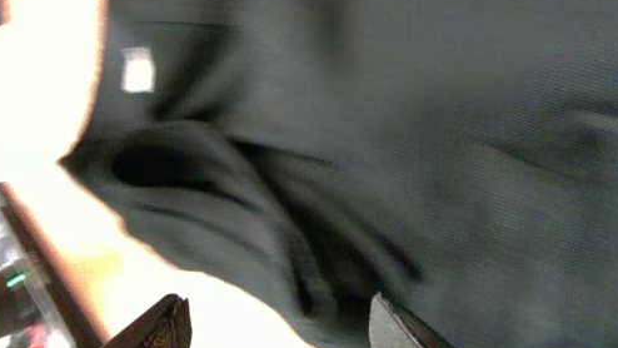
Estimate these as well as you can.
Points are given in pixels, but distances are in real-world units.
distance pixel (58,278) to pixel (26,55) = 8.0 inches.
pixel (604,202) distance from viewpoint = 4.6 inches.
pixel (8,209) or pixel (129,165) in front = Pixel (129,165).
